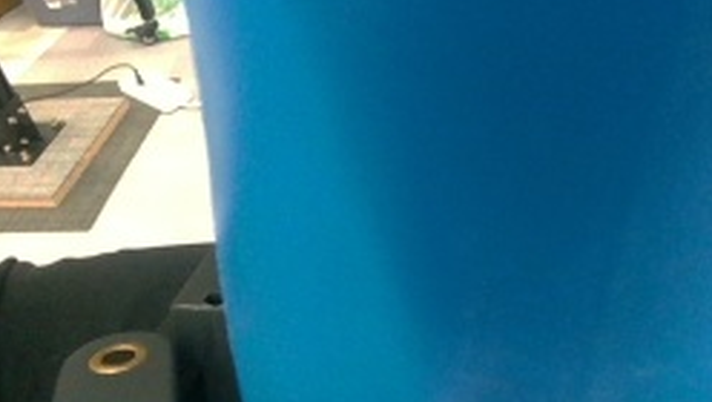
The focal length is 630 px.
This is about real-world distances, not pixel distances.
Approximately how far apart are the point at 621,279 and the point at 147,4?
2.37 meters

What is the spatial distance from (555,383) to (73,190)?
5.321 ft

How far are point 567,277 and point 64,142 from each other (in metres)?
1.81

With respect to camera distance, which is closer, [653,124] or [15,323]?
[653,124]

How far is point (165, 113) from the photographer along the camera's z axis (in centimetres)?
176.0

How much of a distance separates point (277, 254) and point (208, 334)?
35 millimetres

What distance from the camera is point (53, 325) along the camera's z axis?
1.198ft

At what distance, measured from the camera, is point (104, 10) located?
2.24 meters

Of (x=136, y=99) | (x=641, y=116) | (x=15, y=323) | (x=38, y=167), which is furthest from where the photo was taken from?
(x=136, y=99)

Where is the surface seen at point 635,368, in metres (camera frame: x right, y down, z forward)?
(0.023, 0.014, 0.050)

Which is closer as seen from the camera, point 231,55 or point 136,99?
point 231,55

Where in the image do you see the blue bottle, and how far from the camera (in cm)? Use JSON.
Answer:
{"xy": [512, 193], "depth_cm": 4.3}

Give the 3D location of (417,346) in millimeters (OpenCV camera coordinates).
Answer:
(5, 12, 51)

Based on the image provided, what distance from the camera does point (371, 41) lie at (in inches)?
1.60

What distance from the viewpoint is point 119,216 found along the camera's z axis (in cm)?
143.0

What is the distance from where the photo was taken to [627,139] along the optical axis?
1.59 inches

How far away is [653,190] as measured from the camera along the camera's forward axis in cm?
4.2

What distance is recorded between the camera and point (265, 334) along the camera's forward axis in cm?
6.0
